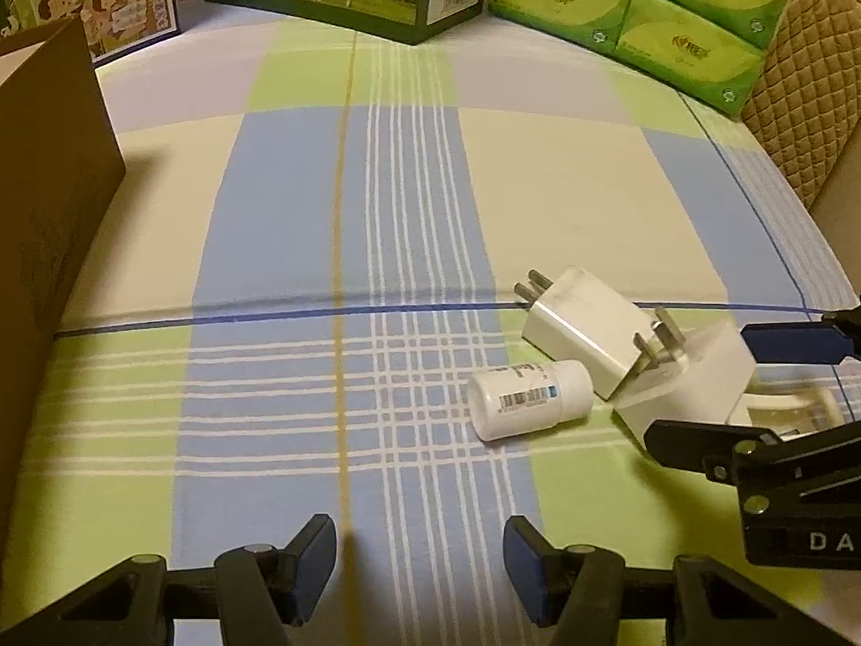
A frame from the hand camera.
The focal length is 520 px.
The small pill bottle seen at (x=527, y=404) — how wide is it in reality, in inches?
About 1.1 inches.
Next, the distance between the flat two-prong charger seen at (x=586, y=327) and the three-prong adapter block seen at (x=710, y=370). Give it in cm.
About 5.7 centimeters.
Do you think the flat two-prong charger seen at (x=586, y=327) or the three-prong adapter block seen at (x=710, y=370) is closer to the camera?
The three-prong adapter block.
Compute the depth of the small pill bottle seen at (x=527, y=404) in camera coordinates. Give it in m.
About 0.193 meters.
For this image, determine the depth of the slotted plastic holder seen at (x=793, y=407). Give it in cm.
About 20.1 centimeters.
